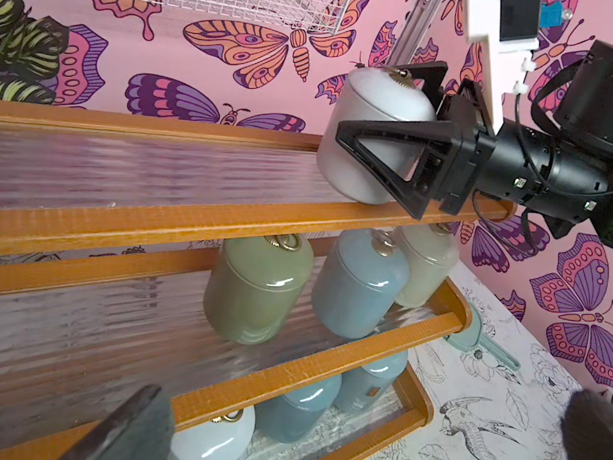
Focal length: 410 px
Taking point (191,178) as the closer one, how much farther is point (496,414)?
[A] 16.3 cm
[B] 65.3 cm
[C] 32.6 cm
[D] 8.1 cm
C
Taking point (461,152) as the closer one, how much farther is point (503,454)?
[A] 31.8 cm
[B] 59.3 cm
A
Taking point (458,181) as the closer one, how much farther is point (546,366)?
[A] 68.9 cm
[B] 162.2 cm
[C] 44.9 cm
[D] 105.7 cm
C
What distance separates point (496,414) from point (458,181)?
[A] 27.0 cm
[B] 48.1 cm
B
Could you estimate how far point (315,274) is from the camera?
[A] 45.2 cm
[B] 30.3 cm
A
